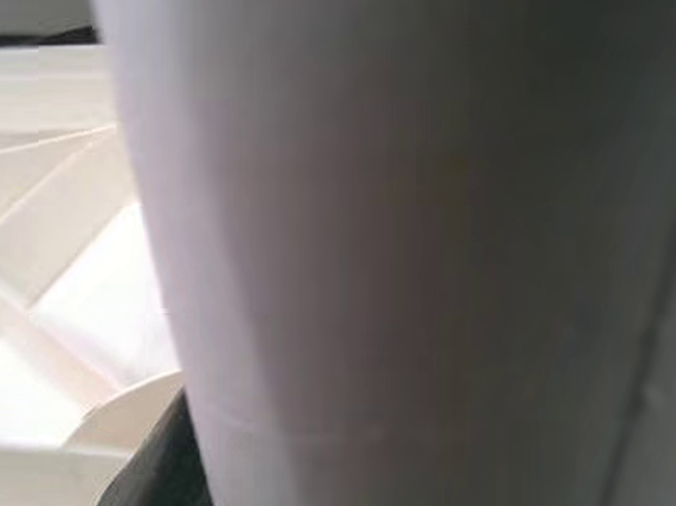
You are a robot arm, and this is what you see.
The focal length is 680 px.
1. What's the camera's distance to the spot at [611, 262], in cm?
4.9
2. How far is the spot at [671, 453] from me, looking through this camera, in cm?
5.7
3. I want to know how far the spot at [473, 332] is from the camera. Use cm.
5.2
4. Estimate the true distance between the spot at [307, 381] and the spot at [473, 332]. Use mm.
15
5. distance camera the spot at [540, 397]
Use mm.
53
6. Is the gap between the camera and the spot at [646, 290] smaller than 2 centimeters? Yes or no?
no
